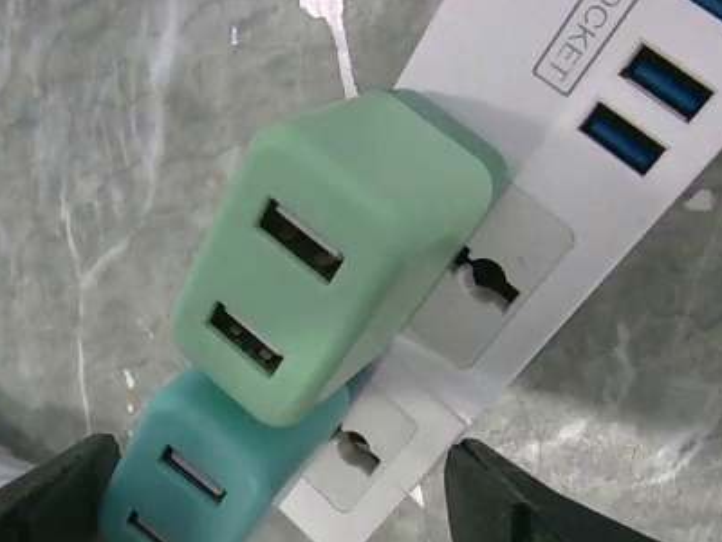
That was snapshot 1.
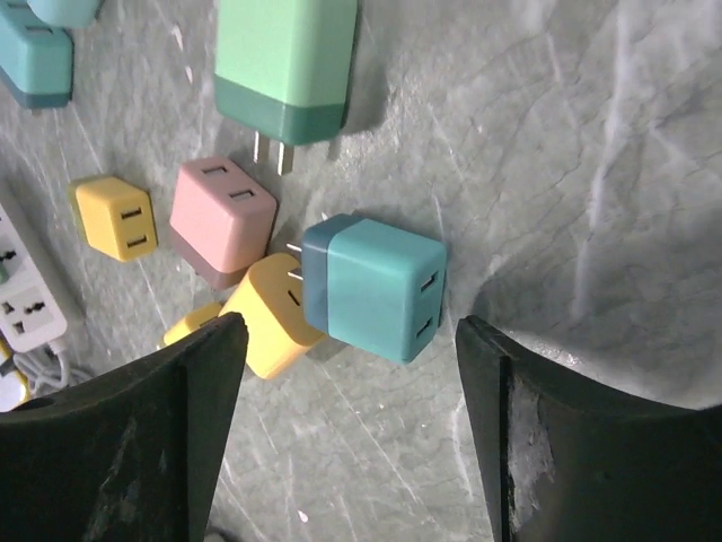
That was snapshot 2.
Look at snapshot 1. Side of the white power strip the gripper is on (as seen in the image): left
